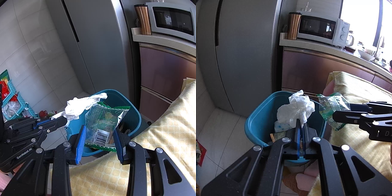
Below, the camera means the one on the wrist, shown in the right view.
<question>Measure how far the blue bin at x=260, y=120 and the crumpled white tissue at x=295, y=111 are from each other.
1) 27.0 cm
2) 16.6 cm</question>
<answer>2</answer>
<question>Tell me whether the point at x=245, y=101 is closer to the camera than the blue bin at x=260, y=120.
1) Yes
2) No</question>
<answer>2</answer>
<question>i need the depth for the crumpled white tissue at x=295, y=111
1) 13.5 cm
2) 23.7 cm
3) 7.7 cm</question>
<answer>1</answer>
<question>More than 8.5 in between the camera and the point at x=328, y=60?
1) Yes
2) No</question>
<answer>1</answer>
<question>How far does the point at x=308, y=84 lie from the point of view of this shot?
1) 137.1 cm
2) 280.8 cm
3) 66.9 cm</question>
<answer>3</answer>
